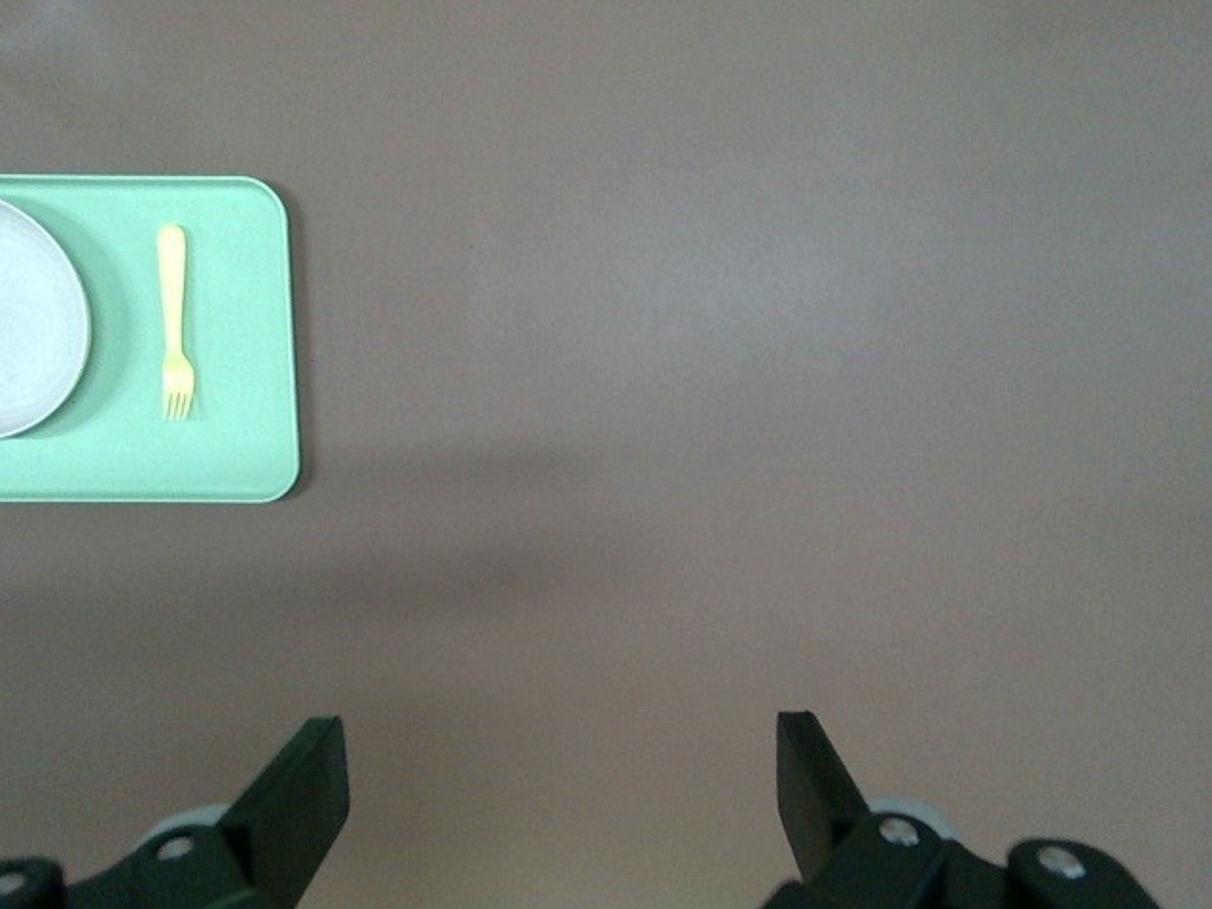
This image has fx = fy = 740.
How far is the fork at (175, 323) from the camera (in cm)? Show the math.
Real size ≈ 15.9 cm
Opposite edges: (172, 224), (179, 419)
Size in pixels = √((179 - 172)² + (419 - 224)²) = 195 px
Distance from the camera = focal length · real size / size in pixels = 740 · 15.9 / 195 = 60.3 cm
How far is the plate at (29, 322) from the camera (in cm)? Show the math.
Real size ≈ 15.4 cm
Opposite edges: (45, 230), (45, 419)
Size in pixels = 419 - 230 = 189 px
Distance from the camera = focal length · real size / size in pixels = 740 · 15.4 / 189 = 60.3 cm
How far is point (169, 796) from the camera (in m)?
0.663
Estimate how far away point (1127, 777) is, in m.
0.666
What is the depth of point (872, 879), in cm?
9.4
